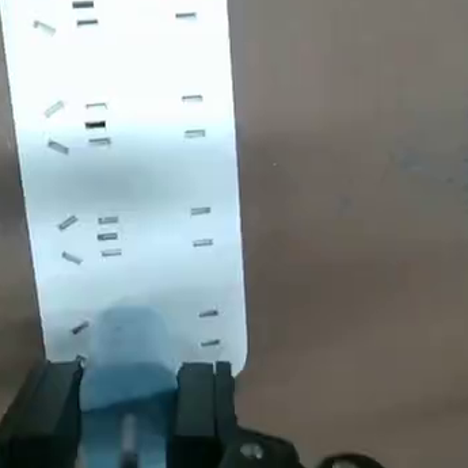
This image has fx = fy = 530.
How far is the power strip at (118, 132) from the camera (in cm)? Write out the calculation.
Actual span ≈ 8.0 cm
Edges: (16, 139), (234, 125)
Apparent span = √((234 − 16)² + (139 − 125)²) = 218 px
Distance from the camera = focal length × actual span ÷ apparent span = 530 × 8.0 ÷ 218 = 19.4 cm
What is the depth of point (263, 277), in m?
0.231
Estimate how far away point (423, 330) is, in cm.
24.7
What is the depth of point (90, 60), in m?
0.187
